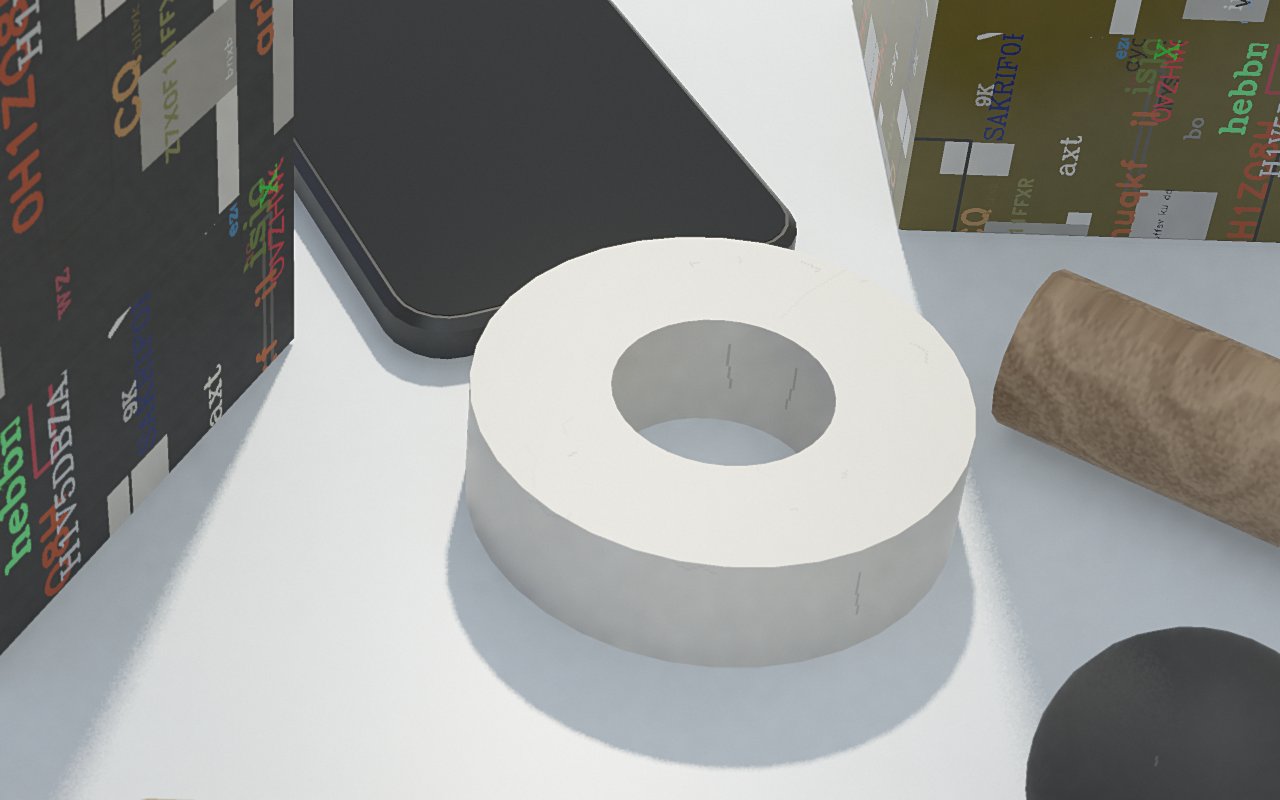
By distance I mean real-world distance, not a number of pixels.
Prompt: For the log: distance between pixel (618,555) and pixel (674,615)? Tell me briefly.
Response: Approximately 0.01m.

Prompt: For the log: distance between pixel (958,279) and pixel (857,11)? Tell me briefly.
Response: Approximately 0.08m.

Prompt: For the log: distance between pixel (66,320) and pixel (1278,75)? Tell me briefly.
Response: Approximately 0.20m.

